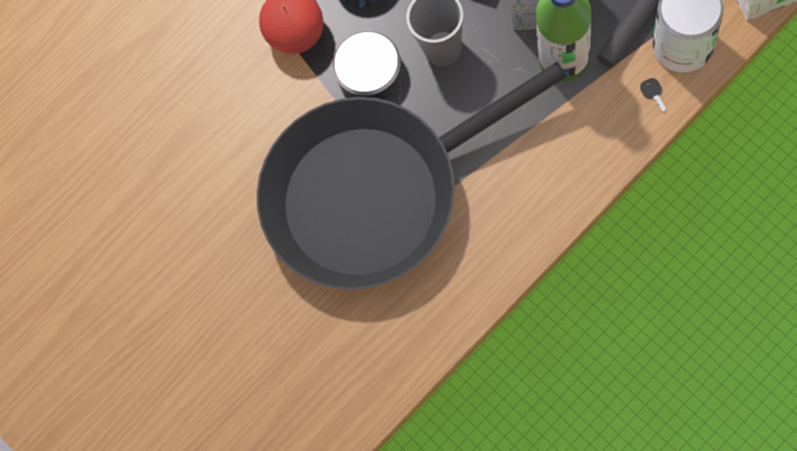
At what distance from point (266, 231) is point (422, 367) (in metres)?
0.247

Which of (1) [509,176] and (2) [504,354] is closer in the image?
(1) [509,176]

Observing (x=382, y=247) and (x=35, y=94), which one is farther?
(x=35, y=94)

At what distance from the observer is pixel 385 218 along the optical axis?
1.543 metres

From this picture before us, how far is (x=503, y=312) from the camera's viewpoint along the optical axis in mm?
1499

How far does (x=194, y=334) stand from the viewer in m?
1.541

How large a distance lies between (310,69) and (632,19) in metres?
0.406

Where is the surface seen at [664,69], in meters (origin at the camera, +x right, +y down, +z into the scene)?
(0.326, -0.190, 1.550)

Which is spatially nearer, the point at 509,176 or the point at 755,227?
the point at 509,176

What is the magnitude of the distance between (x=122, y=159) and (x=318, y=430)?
43.2cm

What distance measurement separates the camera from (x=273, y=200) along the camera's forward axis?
1.548 metres

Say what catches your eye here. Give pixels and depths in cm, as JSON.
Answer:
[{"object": "pan", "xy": [367, 186], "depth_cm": 155.7}]

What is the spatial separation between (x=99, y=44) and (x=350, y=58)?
34.5 cm

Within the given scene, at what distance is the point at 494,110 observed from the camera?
150.3cm

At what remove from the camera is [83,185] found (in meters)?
1.611

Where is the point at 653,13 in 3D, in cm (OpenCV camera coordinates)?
(31.6, -26.2, 157.1)

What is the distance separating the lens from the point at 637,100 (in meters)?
1.545

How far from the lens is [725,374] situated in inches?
86.23
